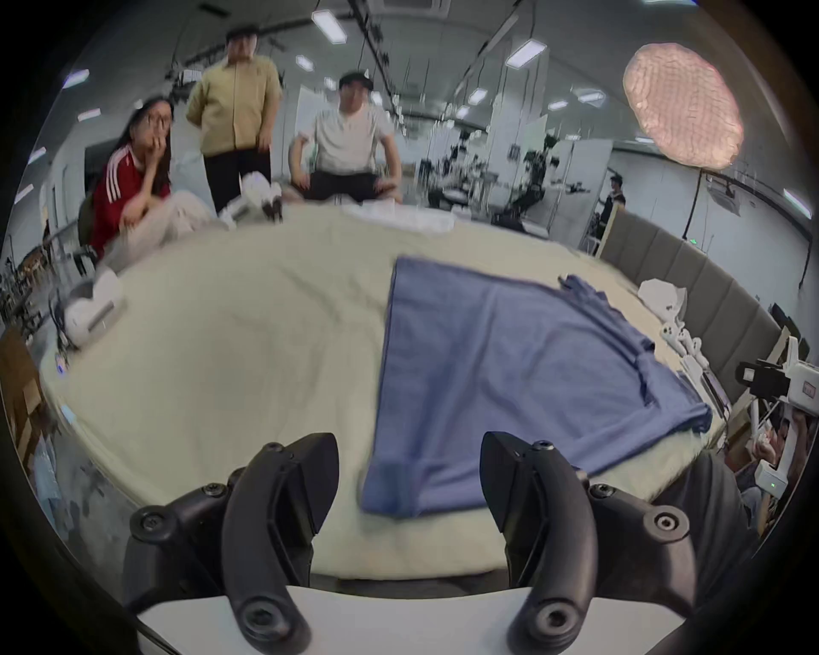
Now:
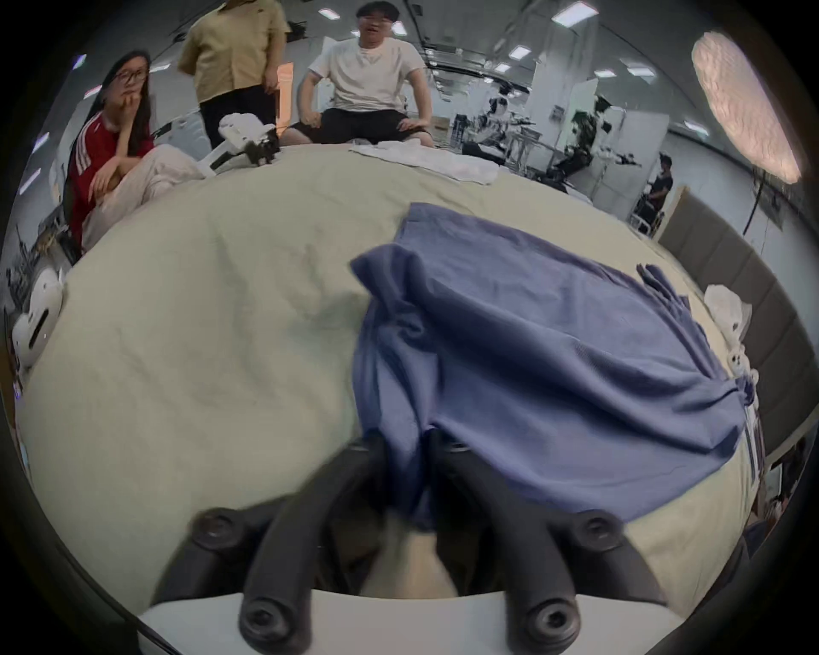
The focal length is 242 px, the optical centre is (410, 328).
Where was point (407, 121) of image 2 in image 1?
[381, 182]
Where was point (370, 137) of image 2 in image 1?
[350, 192]
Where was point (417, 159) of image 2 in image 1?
[393, 218]
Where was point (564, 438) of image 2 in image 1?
[476, 341]
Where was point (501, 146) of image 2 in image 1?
[464, 188]
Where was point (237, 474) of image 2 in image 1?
[346, 358]
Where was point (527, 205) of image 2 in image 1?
[472, 248]
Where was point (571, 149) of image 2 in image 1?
[524, 186]
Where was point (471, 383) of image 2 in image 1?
[433, 323]
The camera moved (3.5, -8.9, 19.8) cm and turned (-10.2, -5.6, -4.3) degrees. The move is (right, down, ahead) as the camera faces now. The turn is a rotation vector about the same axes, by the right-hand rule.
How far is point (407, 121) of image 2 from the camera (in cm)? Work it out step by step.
Same point in image 1: (381, 182)
Lens distortion: too large to triangulate
Depth ≈ 87.3 cm
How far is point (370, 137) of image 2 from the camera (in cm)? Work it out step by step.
Same point in image 1: (350, 192)
Lens distortion: too large to triangulate
Depth ≈ 98.0 cm
